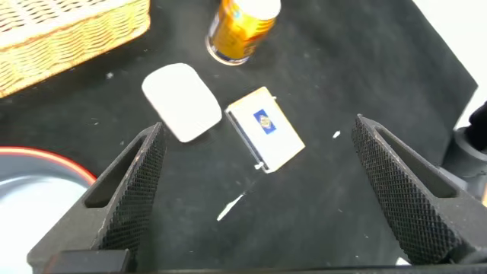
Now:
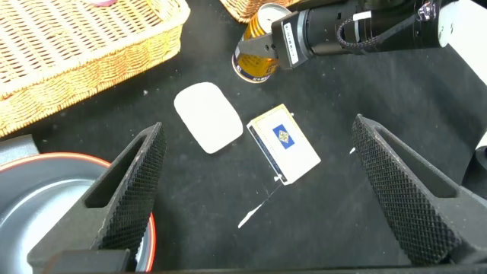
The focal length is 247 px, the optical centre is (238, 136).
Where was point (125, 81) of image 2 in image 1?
[85, 62]
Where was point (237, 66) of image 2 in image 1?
[212, 46]
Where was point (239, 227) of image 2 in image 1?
[218, 220]
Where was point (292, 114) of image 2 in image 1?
[274, 97]
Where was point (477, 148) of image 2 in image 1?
[456, 129]
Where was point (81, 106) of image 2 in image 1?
[32, 91]
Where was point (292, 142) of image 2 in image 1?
[274, 128]
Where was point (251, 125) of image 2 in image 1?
[230, 111]
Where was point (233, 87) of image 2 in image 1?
[209, 69]
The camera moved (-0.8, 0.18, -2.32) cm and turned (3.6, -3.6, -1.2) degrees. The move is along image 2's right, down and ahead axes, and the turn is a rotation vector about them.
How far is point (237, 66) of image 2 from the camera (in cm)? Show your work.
In image 1: (212, 46)
Lens distortion: small
With the camera's turn undone = (212, 46) rotated by (-3.6, 3.6, 1.2) degrees = (230, 63)
Shift in x = 230 − 237 = -7 px, too small to triangulate
Estimated depth ≈ 35.2 cm
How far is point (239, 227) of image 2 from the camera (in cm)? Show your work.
In image 1: (218, 220)
Lens distortion: small
With the camera's turn undone = (218, 220) rotated by (-3.6, 3.6, 1.2) degrees = (231, 237)
Shift in y = 237 − 227 = 10 px
Pixels from centre = 237 − 136 = 101 px
Depth = (focal length × move down − pixels from centre × move ahead) ÷ shift = (247 × 0.18 − 101 × (-2.32)) ÷ 10 = (44.46 − (-234.32)) ÷ 10 = 278.78 ÷ 10 = 27.9 cm
